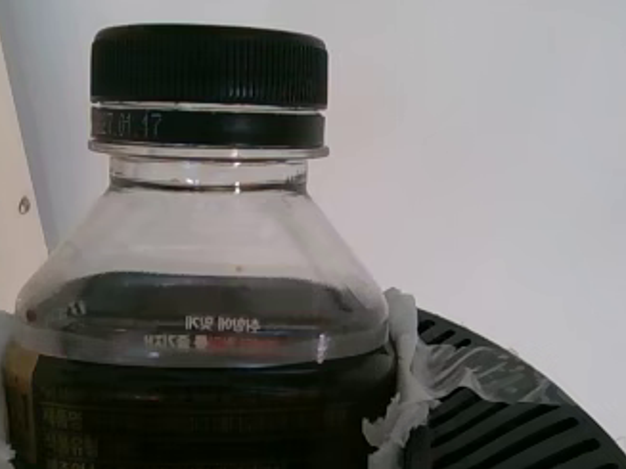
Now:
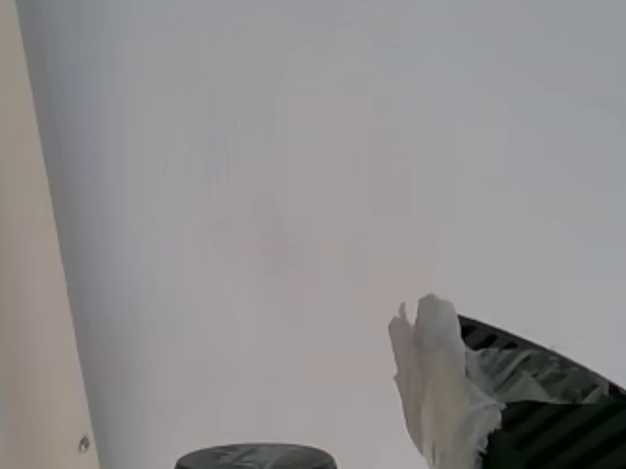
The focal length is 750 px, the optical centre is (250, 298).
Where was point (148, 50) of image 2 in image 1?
out of view
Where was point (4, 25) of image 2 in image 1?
out of view
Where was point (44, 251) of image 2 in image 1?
out of view
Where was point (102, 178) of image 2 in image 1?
out of view
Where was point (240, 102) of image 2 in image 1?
out of view
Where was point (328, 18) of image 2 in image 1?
out of view
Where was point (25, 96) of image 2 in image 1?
out of view
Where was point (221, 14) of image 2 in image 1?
out of view
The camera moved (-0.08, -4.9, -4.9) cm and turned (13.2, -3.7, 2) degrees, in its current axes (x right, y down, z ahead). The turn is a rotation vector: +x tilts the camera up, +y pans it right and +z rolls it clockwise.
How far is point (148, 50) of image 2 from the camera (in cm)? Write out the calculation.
Same point in image 1: out of view, so can't triangulate
Depth by eye ~ 47.8 cm
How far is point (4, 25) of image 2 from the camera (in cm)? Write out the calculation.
Same point in image 1: out of view, so can't triangulate
Depth by eye ~ 42.7 cm
